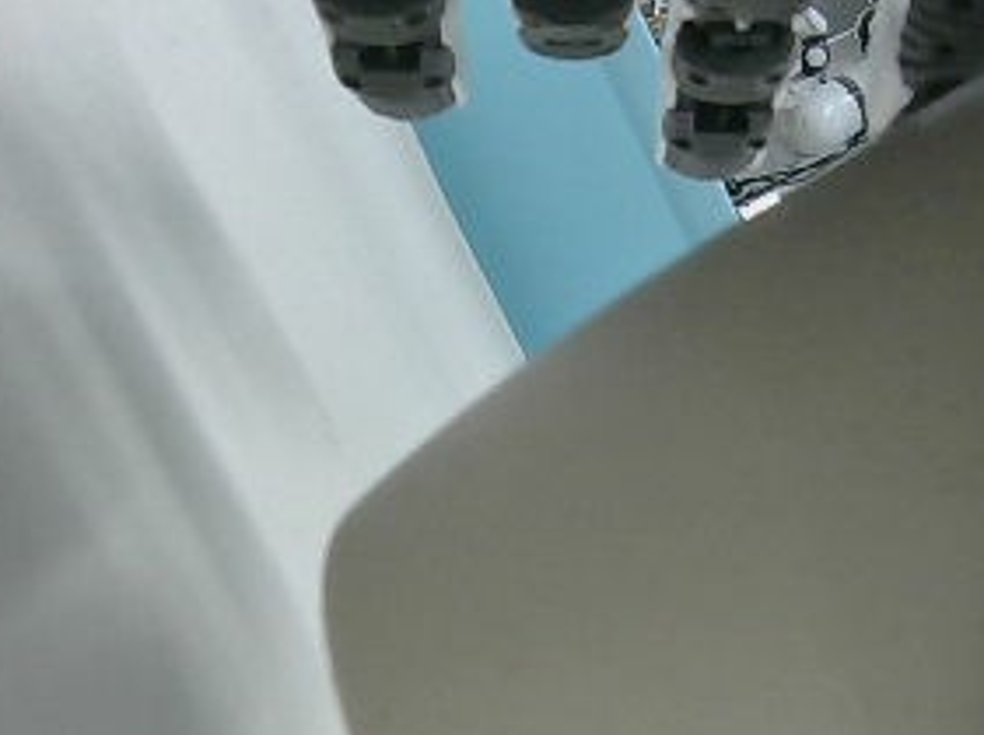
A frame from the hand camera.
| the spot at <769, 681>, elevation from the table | 7.8 centimeters. |
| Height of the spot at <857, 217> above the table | 9.8 centimeters. |
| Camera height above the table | 9.1 centimeters. |
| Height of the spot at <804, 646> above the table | 8.2 centimeters. |
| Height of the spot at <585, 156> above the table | 4.7 centimeters. |
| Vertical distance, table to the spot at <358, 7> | 6.5 centimeters. |
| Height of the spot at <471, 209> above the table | 0.0 centimeters. |
